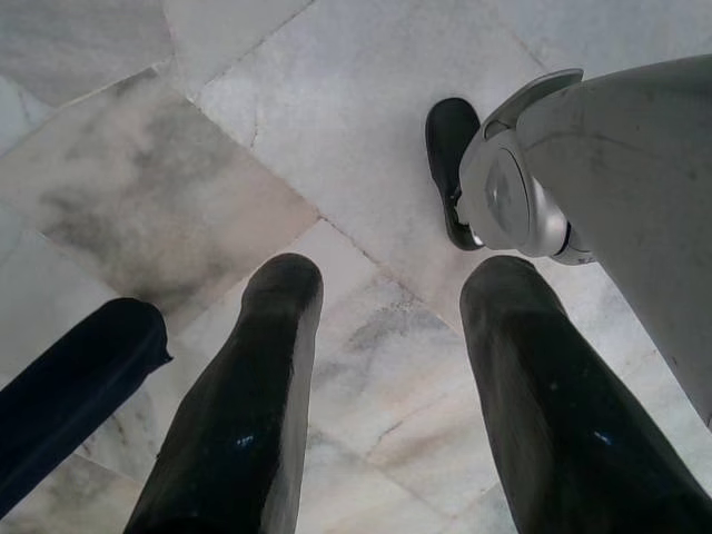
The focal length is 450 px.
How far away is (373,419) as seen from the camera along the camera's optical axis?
2.247 feet

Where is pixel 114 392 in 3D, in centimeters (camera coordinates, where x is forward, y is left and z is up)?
(50.2, 27.5, -14.0)

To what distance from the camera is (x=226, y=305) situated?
2.063ft

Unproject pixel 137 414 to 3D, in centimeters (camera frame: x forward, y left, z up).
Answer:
(69.7, 34.4, -22.9)

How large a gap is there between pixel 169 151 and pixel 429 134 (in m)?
0.329

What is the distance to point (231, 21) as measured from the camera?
1.675 feet

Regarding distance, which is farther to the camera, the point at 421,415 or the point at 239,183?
the point at 421,415

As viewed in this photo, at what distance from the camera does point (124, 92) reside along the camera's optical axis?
1.779 ft

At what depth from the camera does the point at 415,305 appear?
0.618 m

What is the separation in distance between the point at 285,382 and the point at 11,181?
707 mm

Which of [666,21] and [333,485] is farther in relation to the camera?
[333,485]

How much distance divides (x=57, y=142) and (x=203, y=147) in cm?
19.5

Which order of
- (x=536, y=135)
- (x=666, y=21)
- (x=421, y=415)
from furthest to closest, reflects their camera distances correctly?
(x=421, y=415), (x=666, y=21), (x=536, y=135)

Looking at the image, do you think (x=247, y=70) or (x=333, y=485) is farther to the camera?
(x=333, y=485)

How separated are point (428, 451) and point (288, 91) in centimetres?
56.4

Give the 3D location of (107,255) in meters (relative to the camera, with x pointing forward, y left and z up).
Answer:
(0.615, 0.346, 0.021)

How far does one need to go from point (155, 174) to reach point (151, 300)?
182 millimetres

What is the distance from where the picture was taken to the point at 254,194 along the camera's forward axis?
57.6 centimetres

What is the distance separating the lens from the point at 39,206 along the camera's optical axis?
59.9cm

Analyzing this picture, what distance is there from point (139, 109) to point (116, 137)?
0.162ft

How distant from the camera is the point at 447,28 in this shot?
50.2 cm

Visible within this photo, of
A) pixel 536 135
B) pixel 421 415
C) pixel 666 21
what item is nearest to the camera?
pixel 536 135

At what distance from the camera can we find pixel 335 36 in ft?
1.675
